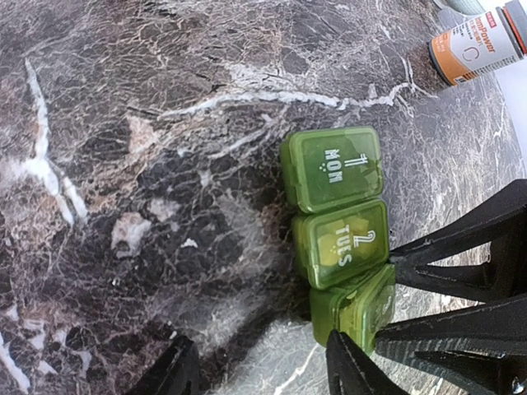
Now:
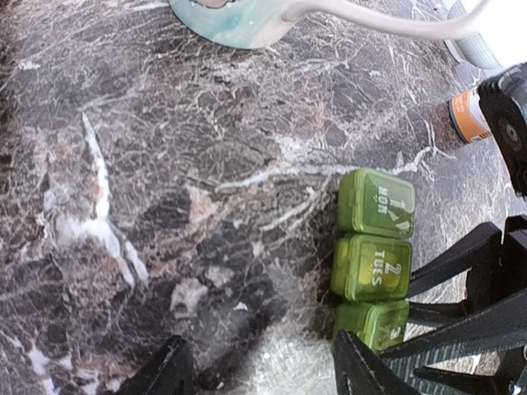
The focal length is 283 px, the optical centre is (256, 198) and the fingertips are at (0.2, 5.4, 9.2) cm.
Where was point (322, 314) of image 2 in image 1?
[287, 252]
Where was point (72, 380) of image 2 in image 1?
[20, 333]
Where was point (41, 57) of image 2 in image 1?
out of view
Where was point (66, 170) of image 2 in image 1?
[8, 114]
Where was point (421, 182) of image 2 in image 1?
[398, 116]
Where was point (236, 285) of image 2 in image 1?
[183, 220]
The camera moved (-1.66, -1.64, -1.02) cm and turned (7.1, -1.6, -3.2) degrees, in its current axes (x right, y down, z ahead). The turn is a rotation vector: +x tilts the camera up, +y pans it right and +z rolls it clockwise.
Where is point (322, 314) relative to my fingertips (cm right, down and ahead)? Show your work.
In image 1: (287, 252)
Lens distortion: too large to triangulate
Estimated depth ≈ 12.5 cm
Right of the camera ≈ 3.2 cm
Down from the camera ≈ 5.5 cm
Offset = (right, down, depth) - fingertips = (3.2, 5.5, 12.5) - (0.2, 5.4, 9.2) = (3.0, 0.1, 3.3) cm
Is that point where the fingertips would close? no
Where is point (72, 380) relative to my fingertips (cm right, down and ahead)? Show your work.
In image 1: (20, 333)
Lens distortion: too large to triangulate
Estimated depth ≈ 7.5 cm
Right of the camera ≈ -6.8 cm
Down from the camera ≈ 6.8 cm
Offset = (right, down, depth) - fingertips = (-6.8, 6.8, 7.5) - (0.2, 5.4, 9.2) = (-7.0, 1.4, -1.7) cm
Is that point where the fingertips would close? no
